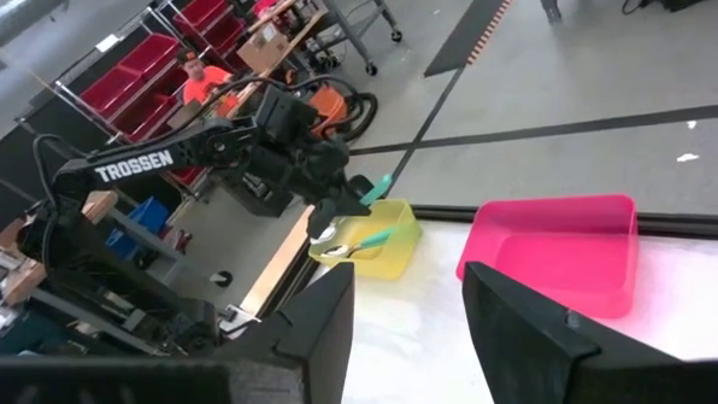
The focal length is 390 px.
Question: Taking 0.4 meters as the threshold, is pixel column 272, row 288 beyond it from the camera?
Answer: Yes.

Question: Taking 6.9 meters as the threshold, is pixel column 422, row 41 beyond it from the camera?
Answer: No.

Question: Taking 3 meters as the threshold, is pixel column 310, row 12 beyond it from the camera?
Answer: Yes.

